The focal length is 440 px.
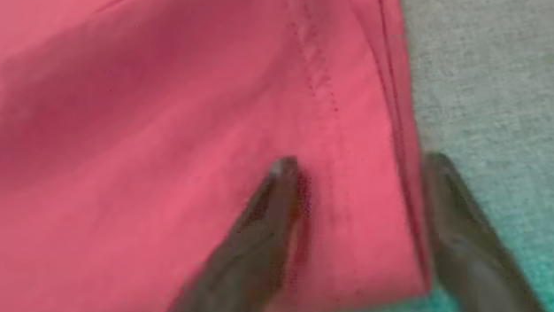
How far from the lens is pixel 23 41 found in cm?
17.0

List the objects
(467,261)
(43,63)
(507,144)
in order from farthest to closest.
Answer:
(43,63)
(507,144)
(467,261)

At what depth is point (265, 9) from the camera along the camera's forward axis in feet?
0.358

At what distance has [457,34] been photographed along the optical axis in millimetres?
108

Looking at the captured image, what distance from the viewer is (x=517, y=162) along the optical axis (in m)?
0.091

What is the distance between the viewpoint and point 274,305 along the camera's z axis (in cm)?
9.7

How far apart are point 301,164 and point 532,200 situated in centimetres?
5.3

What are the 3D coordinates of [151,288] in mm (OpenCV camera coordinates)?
(-28, 30, 107)

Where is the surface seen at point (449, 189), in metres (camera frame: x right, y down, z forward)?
(0.035, 0.007, 0.086)

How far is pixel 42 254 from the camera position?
4.87 inches

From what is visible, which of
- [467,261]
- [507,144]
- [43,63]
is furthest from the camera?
[43,63]

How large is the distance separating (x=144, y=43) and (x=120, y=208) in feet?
0.138

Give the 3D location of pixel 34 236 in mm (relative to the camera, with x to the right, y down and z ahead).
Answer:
(-63, 21, 127)

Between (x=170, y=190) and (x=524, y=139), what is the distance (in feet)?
0.285

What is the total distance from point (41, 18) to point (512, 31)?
0.165 meters

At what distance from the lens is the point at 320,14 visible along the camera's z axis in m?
0.108

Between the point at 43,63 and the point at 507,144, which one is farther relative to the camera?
the point at 43,63

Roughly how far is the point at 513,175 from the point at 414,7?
5.5 cm

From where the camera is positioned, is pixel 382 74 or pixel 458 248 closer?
pixel 458 248

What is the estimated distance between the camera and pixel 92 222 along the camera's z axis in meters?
0.121

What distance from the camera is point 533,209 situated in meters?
0.087

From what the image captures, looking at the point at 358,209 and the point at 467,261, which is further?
the point at 358,209

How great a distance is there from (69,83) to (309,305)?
0.081 meters
